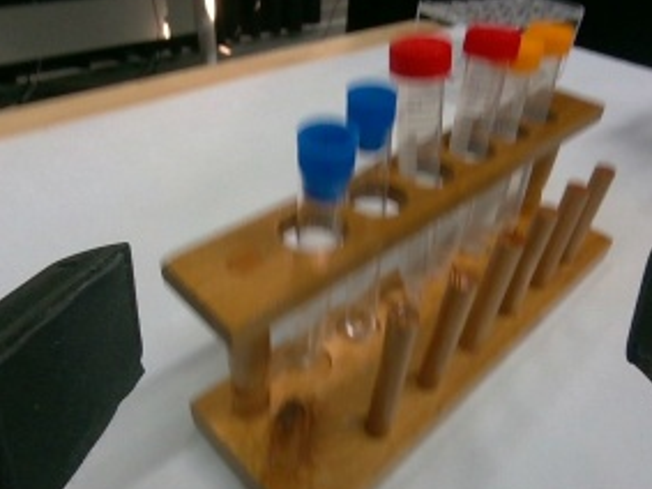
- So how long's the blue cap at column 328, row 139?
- 2.3 centimeters
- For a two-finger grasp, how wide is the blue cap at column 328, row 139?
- 1.6 centimeters
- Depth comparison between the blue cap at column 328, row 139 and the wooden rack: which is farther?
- the wooden rack
